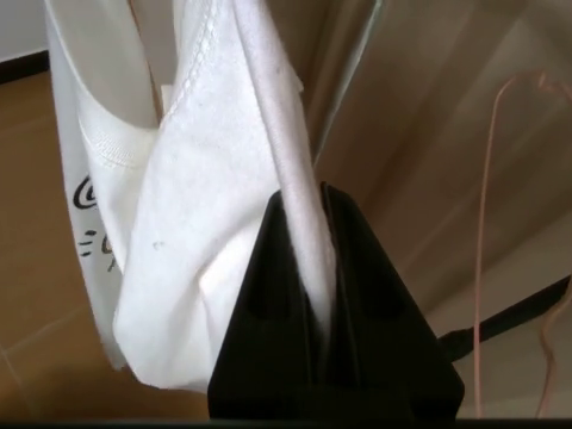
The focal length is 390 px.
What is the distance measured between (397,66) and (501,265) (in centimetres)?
39.4

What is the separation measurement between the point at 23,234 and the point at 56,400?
20.70 inches

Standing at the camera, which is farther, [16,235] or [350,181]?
[16,235]

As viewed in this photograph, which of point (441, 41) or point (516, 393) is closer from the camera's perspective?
point (441, 41)

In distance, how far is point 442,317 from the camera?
0.89m

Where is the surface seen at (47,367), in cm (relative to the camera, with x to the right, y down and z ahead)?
(-64.7, 41.5, 100.8)

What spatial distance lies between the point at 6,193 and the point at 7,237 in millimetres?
170

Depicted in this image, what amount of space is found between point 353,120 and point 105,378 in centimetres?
93.9

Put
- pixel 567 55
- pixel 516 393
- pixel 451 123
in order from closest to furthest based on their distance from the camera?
pixel 567 55 < pixel 451 123 < pixel 516 393

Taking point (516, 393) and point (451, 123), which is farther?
point (516, 393)

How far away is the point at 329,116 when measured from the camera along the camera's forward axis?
729 millimetres

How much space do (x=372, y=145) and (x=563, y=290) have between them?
43.5cm

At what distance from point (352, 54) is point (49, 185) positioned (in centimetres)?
115.8

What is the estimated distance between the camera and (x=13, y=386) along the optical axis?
0.97m

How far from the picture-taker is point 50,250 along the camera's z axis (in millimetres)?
1175

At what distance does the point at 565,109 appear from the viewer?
0.46 metres

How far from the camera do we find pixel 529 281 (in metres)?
0.65

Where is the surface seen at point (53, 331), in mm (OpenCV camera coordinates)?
(-661, 333, 1058)

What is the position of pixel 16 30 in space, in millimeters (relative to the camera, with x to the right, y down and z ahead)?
(-1016, -694, 1395)

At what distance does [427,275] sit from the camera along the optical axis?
32.91 inches

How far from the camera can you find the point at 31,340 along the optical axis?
40.61 inches

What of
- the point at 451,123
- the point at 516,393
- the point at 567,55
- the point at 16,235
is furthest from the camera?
the point at 16,235

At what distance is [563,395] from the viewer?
73.1 centimetres
